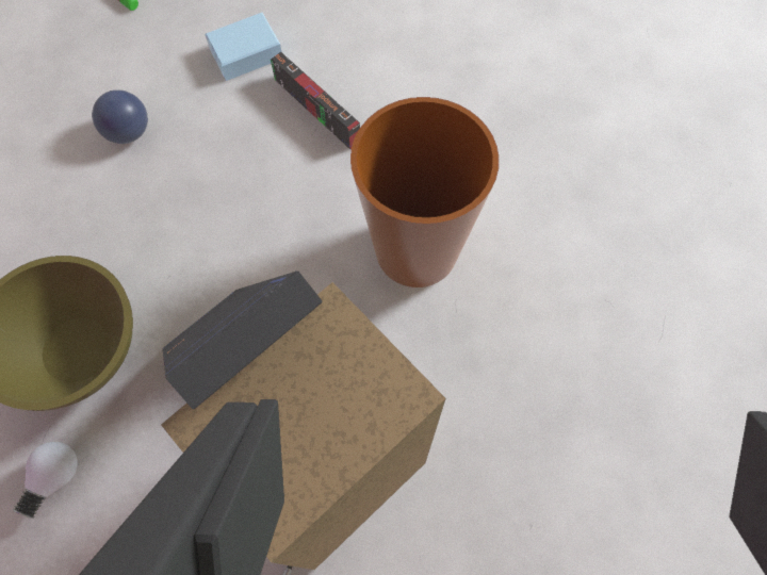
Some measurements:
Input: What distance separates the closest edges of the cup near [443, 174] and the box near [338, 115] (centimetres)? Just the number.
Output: 5.5
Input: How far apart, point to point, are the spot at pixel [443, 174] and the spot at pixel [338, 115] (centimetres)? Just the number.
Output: 9.0
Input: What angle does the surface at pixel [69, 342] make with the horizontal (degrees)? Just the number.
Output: 0
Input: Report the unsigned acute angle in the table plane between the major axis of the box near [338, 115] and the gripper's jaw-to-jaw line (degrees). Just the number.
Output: 45
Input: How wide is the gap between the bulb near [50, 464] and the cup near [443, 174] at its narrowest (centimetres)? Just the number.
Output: 19.3
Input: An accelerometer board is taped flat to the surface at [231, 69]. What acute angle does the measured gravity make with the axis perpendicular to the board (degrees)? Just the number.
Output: 90
